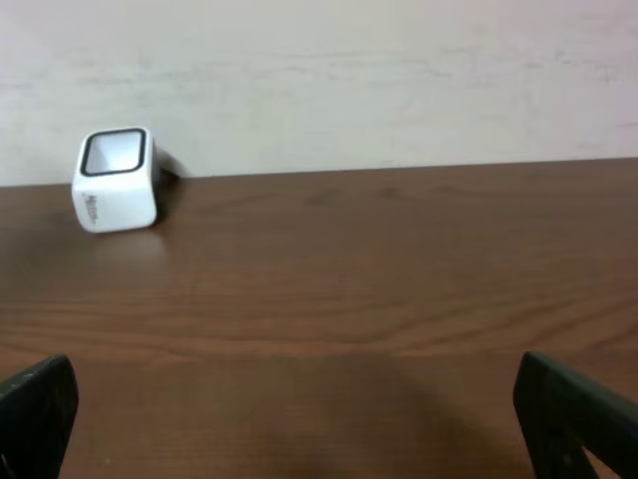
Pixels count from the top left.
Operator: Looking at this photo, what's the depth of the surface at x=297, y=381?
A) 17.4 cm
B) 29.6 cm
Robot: B)
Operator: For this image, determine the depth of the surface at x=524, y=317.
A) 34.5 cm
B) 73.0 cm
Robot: A)
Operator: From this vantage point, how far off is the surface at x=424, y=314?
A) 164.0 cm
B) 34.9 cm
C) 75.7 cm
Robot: B)
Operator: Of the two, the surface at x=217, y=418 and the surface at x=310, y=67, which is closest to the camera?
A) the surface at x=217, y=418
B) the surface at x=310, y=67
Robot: A)
